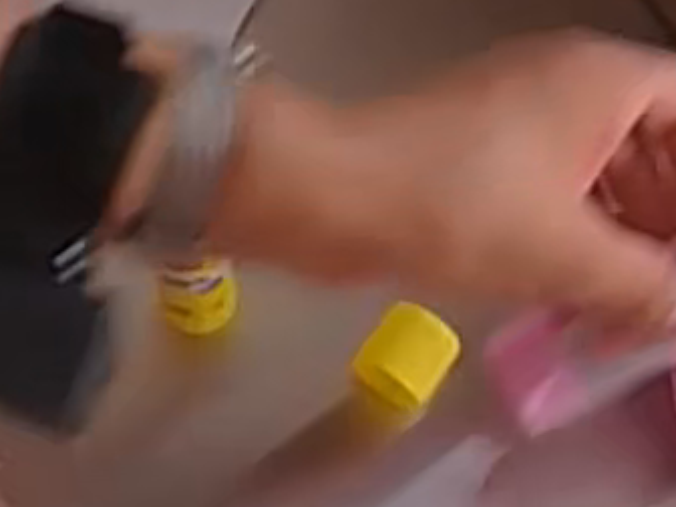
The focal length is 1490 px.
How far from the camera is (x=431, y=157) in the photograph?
0.363 m

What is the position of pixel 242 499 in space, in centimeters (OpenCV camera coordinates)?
(-4.8, 12.2, 73.7)

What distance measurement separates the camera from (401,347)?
54.1 centimetres

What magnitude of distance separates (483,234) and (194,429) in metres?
0.400

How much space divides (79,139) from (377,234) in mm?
75

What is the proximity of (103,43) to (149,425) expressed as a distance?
1.358 feet

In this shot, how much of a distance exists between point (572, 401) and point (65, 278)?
0.179 m

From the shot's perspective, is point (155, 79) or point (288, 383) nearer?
point (155, 79)

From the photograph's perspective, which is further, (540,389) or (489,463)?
(489,463)

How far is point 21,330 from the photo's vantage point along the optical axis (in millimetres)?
344

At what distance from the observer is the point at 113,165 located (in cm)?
34.4

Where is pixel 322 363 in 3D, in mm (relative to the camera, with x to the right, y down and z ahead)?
(-8, 54, 730)

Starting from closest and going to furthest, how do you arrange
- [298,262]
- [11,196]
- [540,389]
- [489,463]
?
[11,196] → [298,262] → [540,389] → [489,463]

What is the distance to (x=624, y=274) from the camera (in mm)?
397

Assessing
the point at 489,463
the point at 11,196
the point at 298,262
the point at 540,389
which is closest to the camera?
the point at 11,196

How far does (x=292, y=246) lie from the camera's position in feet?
1.219

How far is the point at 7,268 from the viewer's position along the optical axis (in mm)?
344

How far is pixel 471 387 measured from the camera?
71.7 centimetres

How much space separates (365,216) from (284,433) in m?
0.387

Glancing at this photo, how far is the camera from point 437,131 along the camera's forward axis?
36.6 centimetres

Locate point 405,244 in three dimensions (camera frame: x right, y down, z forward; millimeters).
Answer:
(16, -2, 366)

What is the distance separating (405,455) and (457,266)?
0.365m

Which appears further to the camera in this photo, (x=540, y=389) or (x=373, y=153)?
(x=540, y=389)
